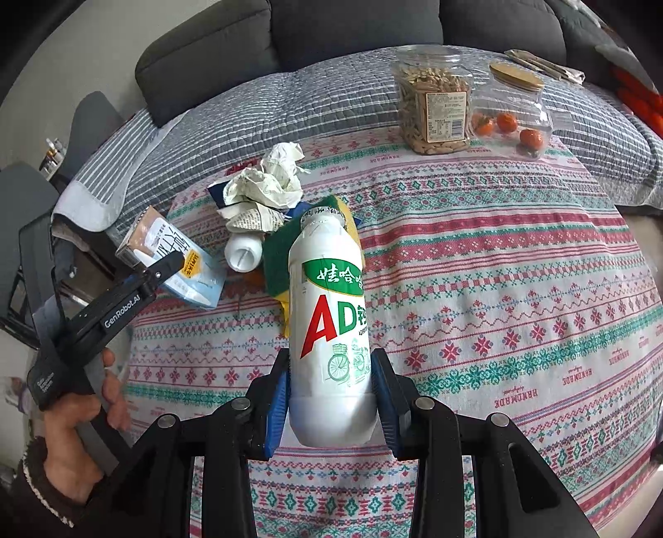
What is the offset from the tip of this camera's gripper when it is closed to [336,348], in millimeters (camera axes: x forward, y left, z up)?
(-34, 0, 15)

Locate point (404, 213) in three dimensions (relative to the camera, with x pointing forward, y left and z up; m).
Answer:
(0.253, -0.075, 0.081)

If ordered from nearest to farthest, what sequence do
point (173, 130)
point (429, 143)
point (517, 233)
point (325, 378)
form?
point (325, 378)
point (517, 233)
point (429, 143)
point (173, 130)

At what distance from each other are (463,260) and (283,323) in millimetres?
180

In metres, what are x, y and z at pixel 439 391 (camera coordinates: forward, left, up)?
(0.169, -0.079, -0.075)

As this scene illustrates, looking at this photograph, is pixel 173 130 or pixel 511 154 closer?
pixel 511 154

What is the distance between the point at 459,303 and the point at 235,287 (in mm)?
232

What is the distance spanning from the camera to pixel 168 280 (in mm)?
191

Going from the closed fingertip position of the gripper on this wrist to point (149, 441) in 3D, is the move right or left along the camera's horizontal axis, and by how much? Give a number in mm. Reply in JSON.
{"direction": "left", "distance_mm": 56}

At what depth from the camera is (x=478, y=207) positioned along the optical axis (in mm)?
237

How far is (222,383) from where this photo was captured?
0.737 ft

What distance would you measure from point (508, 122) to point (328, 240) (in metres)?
0.413

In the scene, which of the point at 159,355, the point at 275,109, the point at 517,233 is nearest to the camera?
the point at 517,233

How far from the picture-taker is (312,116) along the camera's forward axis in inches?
14.20

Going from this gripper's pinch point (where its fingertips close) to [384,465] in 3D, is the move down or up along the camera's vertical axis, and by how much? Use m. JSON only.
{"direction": "down", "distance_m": 0.092}

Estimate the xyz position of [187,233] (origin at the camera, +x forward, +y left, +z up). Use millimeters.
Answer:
(352, 232, 91)

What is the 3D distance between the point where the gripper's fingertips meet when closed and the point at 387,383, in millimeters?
44

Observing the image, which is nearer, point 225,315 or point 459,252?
point 459,252

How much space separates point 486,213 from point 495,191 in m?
0.045

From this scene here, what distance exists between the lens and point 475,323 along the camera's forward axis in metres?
0.185

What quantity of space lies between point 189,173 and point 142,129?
0.575m

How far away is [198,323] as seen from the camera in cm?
26.7

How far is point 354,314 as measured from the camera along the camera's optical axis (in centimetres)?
10.4

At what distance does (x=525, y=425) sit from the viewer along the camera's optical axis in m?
0.135

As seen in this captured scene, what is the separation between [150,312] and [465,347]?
15.18 inches

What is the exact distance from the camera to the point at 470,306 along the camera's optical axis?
0.194 m
